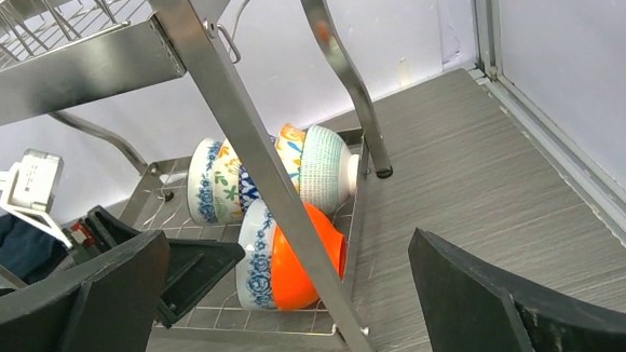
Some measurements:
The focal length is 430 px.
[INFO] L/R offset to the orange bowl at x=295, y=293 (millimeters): right by 4
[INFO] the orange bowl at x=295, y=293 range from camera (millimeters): 388
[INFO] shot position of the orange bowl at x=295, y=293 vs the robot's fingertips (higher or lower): lower
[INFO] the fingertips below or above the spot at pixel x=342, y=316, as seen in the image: above
